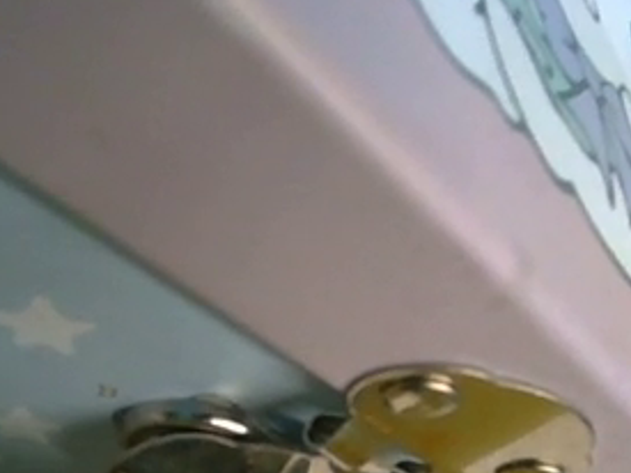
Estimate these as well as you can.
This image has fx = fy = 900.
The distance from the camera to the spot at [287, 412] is 6.4 centimeters.
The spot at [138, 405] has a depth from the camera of 6.6 centimeters.
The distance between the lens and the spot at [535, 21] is 6.5 centimeters.
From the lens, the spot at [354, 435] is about 6.2 centimeters away.
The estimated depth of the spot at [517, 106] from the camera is 5.6 centimeters.
